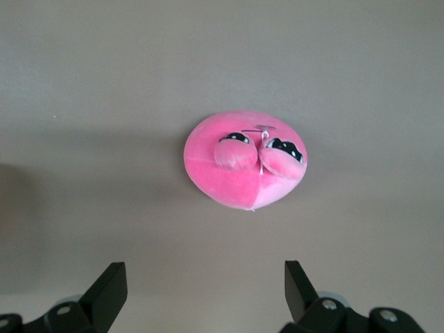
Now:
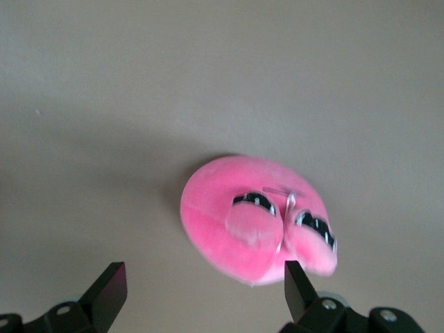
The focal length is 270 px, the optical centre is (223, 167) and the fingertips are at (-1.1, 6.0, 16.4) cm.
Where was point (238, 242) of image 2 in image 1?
[227, 172]
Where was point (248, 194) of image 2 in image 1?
[227, 135]
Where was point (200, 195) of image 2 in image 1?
[195, 148]
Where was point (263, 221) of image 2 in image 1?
[239, 148]
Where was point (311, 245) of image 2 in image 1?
[279, 160]
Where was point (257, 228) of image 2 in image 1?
[234, 154]
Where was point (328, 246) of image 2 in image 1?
[295, 158]
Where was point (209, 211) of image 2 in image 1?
[204, 157]
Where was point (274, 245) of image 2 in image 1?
[251, 165]
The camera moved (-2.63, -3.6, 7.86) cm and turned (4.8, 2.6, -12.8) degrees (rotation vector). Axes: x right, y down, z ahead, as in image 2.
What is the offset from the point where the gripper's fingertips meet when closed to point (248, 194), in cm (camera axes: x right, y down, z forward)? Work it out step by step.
Match in image 1: (227, 135)
Lens distortion: small
Corrected for the turn = (227, 135) rotated by (-4.8, -2.6, 12.8) degrees = (219, 158)
Parallax in y = 158 - 194 = -36 px
Pixels from centre = 158 - 167 = -9 px
Depth = (focal length · move down - pixels from centre · move ahead) / parallax = (270 · (-3.6) - (-9) · 7.86) / (-36) = (-972 - (-70.74)) / (-36) = -901.26 / (-36) = 25.0 cm
Right of the camera = (x - centre x) · depth / focal length = (248 - 223) · 25.0 / 270 = 2.3 cm
Down from the camera = (y - centre y) · depth / focal length = (194 - 167) · 25.0 / 270 = 2.5 cm
From the fingertips = (right, down, depth) - fingertips = (2.3, 2.5, 25.0) - (-1.1, 6.0, 16.4) = (3.4, -3.5, 8.6) cm
Between the fingers? no
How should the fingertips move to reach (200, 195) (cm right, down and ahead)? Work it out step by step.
Match in image 1: (195, 148)
Lens distortion: small
Corrected for the turn = (195, 148) rotated by (-4.8, -2.6, 12.8) degrees = (185, 163)
Parallax in y = 163 - 195 = -32 px
Pixels from centre = 163 - 167 = -4 px
Depth = (focal length · move down - pixels from centre · move ahead) / parallax = (270 · (-3.6) - (-4) · 7.86) / (-32) = (-972 - (-31.44)) / (-32) = -940.56 / (-32) = 29.4 cm
Right of the camera = (x - centre x) · depth / focal length = (200 - 223) · 29.4 / 270 = -2.5 cm
Down from the camera = (y - centre y) · depth / focal length = (195 - 167) · 29.4 / 270 = 3.0 cm
From the fingertips = (right, down, depth) - fingertips = (-2.5, 3.0, 29.4) - (-1.1, 6.0, 16.4) = (-1.4, -3.0, 13.0) cm
Between the fingers? no
